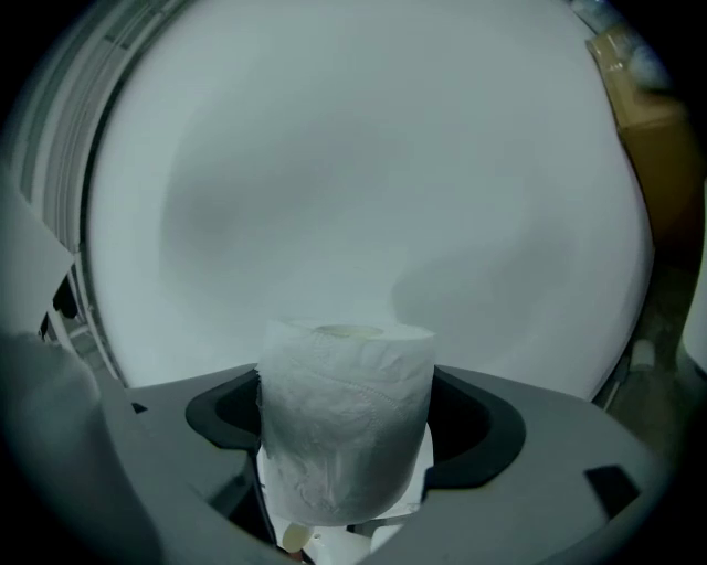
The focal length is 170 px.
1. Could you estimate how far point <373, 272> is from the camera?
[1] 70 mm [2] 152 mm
2
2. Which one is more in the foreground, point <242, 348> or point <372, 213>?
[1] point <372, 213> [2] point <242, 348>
1
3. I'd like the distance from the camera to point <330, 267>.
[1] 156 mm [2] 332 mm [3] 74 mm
1
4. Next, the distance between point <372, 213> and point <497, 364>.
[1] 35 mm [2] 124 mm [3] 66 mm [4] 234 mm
4
